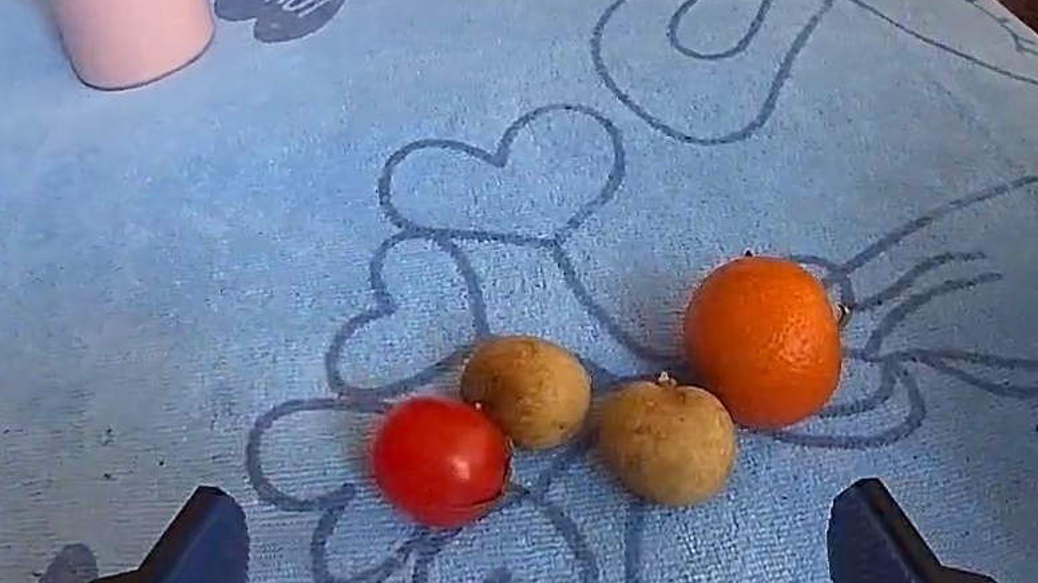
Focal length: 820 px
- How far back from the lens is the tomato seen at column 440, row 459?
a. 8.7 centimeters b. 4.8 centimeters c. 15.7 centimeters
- c.
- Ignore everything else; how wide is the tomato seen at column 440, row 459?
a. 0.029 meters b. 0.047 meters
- a.
